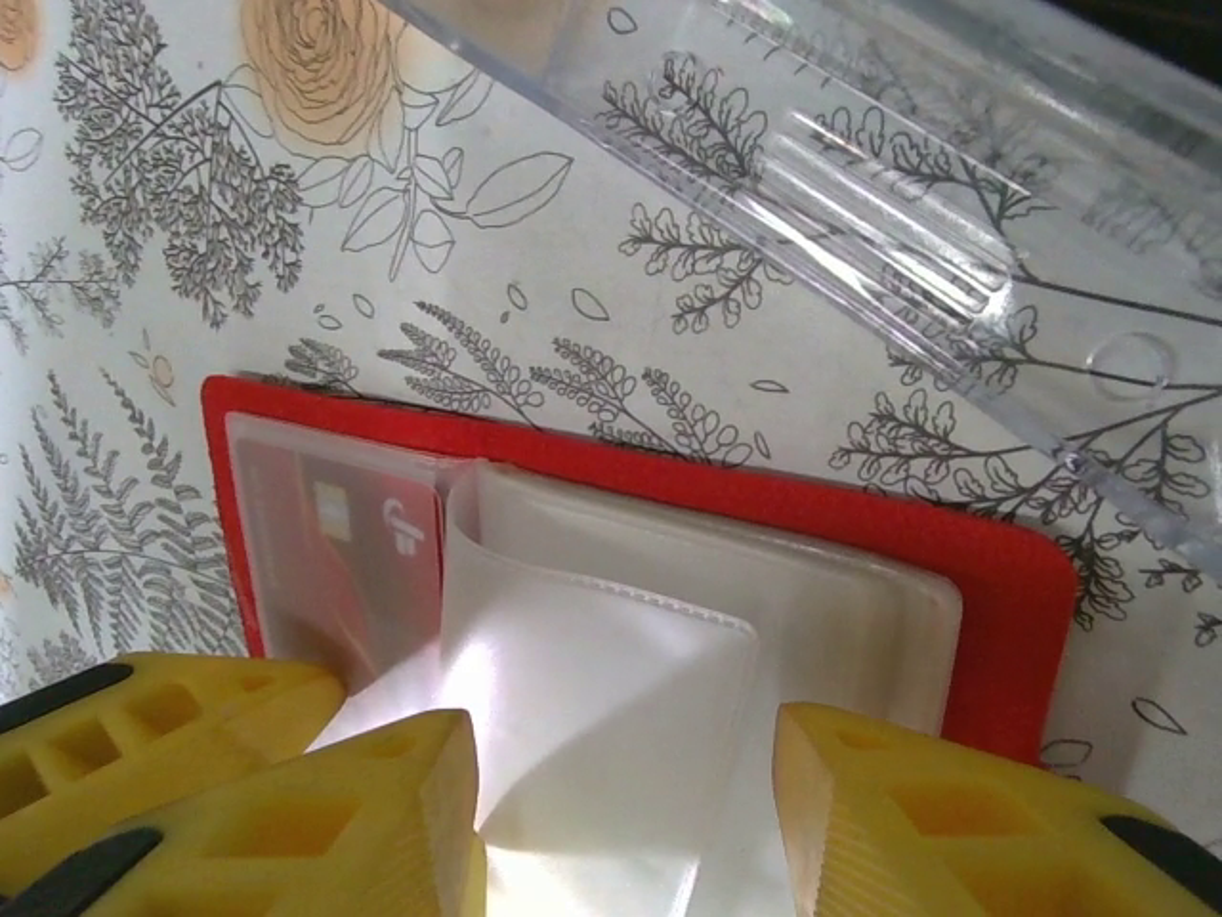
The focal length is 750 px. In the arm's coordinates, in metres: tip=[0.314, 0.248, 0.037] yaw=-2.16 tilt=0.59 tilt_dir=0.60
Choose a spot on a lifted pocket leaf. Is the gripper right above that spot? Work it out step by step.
Lifted pocket leaf: at (594, 652)
Where the gripper would land: (687, 680)
Offset right in the picture ≈ -0.016 m
Offset up in the picture ≈ 0.000 m
Picture right, in the arm's axes = (cos(yaw), sin(yaw)) = (cos(-2.16), sin(-2.16)) = (-0.556, -0.831)
Picture up, in the arm's axes = (-sin(yaw), cos(yaw)) = (0.831, -0.556)
Move = offset right × picture right + offset up × picture up = -0.016 × (-0.556, -0.831) + 0.000 × (0.831, -0.556) = (0.009, 0.013) m
New position = tip + move = (0.314, 0.248) + (0.009, 0.013) = (0.323, 0.261) m
Length of the move = √(0.009² + 0.013²) = 0.016 m
Lined up (within 0.02 m)? 0.016 < 0.02, so yes
